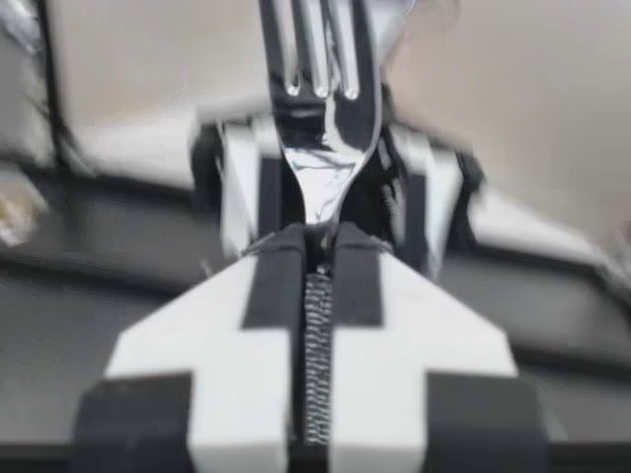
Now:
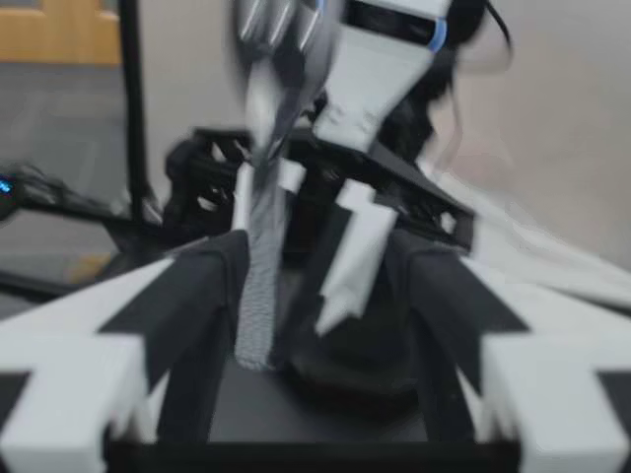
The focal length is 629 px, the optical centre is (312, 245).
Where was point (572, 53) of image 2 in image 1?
[490, 20]
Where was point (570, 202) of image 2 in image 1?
[483, 158]
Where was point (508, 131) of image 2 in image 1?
[429, 90]
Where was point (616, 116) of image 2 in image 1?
[527, 81]
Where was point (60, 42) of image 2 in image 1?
out of view
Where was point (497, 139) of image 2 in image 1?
[419, 97]
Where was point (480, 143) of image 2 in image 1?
[403, 100]
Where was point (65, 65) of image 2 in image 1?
out of view
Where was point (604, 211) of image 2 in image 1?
[513, 166]
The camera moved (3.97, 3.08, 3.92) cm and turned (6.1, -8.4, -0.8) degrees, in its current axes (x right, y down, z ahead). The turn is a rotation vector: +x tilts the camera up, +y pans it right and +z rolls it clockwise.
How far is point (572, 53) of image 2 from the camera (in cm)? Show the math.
Same point in image 1: (490, 20)
Lens distortion: small
Corrected for the turn = (490, 20) rotated by (-6.1, 8.4, 0.8) degrees = (590, 86)
Disparity in y = 86 - 53 = 33 px
Pixels from centre = 86 - 245 = -159 px
Depth = (focal length · move down - pixels from centre · move ahead) / disparity = (629 · 3.08 - (-159) · 3.92) / 33 = (1937.32 - (-623.28)) / 33 = 2560.6 / 33 = 77.6 cm
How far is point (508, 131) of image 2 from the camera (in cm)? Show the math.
Same point in image 1: (429, 90)
Lens distortion: small
Corrected for the turn = (429, 90) rotated by (-6.1, 8.4, 0.8) degrees = (526, 157)
Disparity in y = 157 - 131 = 26 px
Pixels from centre = 157 - 245 = -88 px
Depth = (focal length · move down - pixels from centre · move ahead) / disparity = (629 · 3.08 - (-88) · 3.92) / 26 = (1937.32 - (-344.96)) / 26 = 2282.28 / 26 = 87.8 cm
